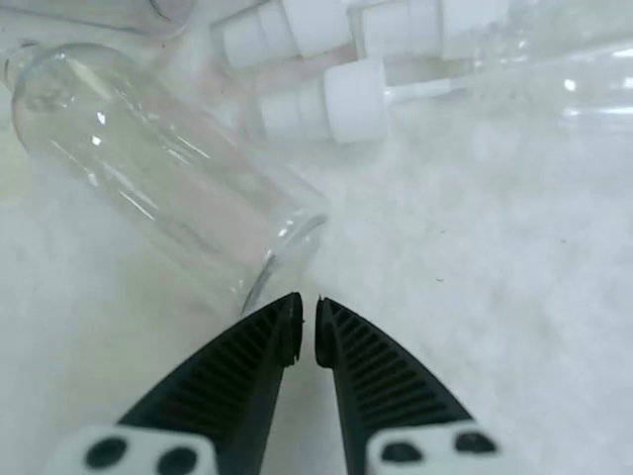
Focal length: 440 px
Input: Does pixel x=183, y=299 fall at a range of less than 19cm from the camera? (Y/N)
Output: Y
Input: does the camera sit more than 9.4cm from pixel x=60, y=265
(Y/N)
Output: Y
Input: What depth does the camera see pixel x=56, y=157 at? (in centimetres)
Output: 14.9
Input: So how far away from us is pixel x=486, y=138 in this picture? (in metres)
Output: 0.137
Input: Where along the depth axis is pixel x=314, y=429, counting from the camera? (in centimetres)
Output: 14.0
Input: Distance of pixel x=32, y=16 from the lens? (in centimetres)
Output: 15.6
